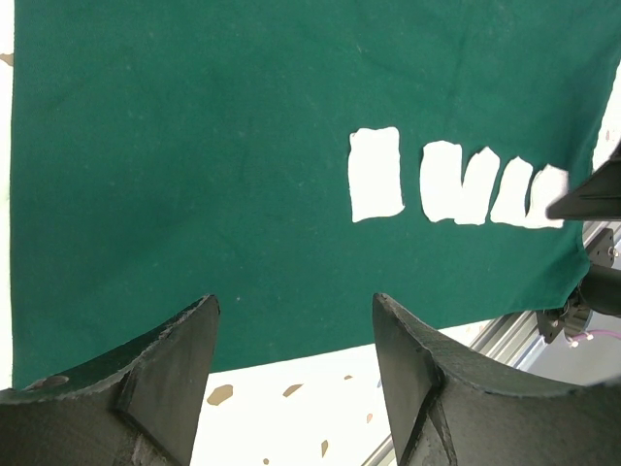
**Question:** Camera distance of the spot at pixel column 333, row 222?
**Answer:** Looks like 11.0 in.

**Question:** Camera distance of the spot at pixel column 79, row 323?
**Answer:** Looks like 7.9 in.

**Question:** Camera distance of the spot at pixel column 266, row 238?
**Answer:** Looks like 9.9 in.

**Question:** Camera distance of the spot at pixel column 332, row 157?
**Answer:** Looks like 10.6 in.

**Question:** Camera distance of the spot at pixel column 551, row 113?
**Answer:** Looks like 16.3 in.

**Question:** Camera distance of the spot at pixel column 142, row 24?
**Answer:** Looks like 7.5 in.

